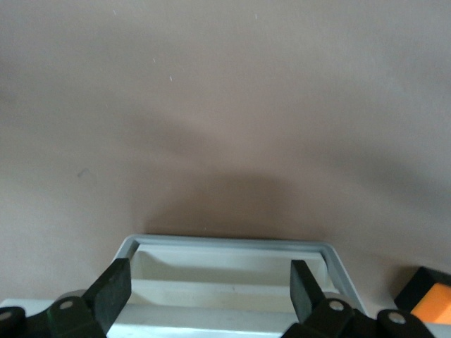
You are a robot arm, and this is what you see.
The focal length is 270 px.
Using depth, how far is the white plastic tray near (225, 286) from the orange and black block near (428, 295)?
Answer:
Straight line: 27.7cm.
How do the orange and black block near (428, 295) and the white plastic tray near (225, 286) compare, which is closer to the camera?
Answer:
Closer: the white plastic tray
